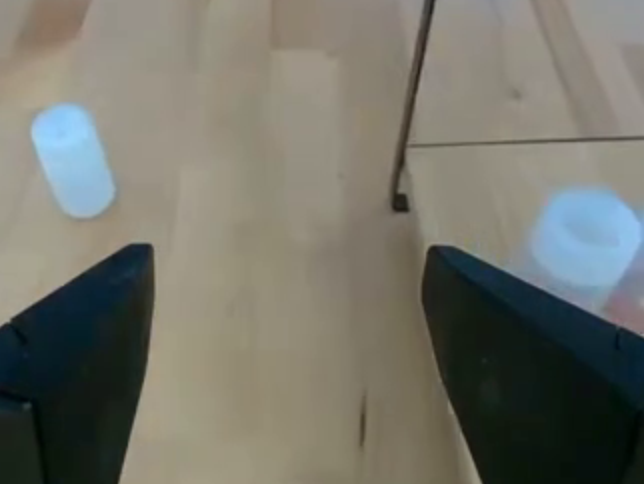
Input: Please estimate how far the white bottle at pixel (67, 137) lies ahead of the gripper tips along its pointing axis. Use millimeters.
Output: about 220 millimeters
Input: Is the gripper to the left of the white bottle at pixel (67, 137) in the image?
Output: no
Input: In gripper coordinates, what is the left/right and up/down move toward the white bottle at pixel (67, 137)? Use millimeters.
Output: left by 94 millimeters, down by 40 millimeters
